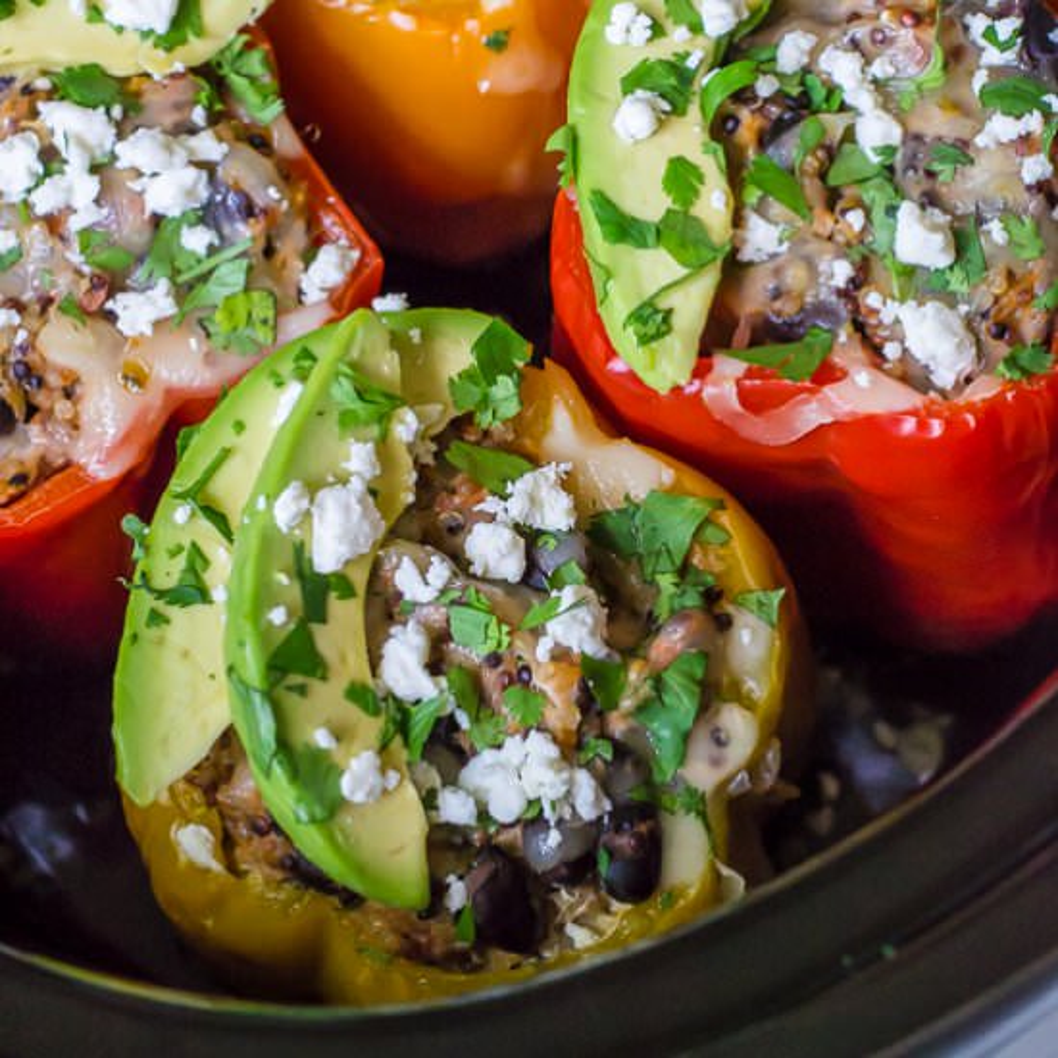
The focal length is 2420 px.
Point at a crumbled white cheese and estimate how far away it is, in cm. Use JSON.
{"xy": [343, 524], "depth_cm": 28.9}
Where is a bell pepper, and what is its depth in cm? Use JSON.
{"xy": [362, 935], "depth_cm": 30.1}
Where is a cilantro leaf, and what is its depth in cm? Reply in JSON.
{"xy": [674, 710], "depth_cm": 29.6}
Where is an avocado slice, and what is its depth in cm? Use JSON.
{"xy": [202, 560], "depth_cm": 30.2}
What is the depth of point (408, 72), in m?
0.35
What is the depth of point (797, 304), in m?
0.32
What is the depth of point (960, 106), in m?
0.32
